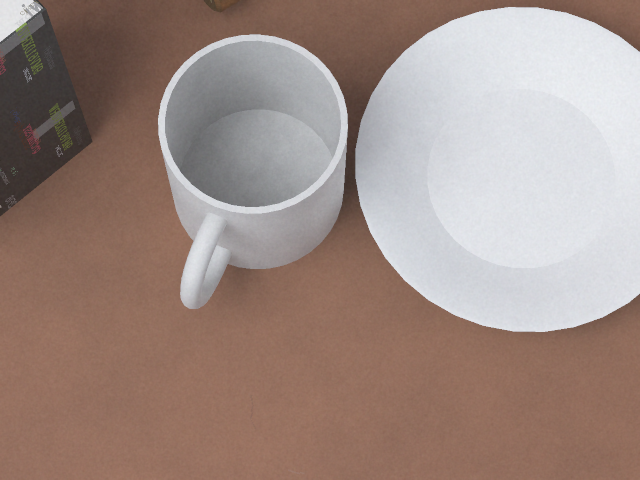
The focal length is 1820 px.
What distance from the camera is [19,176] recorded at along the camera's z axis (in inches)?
33.86

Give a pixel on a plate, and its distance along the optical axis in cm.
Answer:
[509,168], 88.9 cm

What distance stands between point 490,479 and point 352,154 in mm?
172

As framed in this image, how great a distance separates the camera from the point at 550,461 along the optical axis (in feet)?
2.802

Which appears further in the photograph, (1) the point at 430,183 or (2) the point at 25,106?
(1) the point at 430,183

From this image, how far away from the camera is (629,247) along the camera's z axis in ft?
2.853

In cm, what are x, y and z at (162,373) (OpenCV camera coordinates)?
(-7.5, 6.3, 86.4)

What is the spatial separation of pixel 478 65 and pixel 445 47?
2.0cm

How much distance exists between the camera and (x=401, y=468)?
2.797 ft

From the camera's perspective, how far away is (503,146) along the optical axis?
0.892 metres

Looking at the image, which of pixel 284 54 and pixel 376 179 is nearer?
pixel 284 54

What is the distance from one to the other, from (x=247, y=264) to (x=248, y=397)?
0.064 metres

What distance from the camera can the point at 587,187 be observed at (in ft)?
2.909

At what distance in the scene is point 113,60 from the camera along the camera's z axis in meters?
0.907

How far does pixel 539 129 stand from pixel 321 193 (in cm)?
14.5

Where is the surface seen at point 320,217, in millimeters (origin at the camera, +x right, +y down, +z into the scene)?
(0, -10, 839)

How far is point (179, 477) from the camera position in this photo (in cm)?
85.1
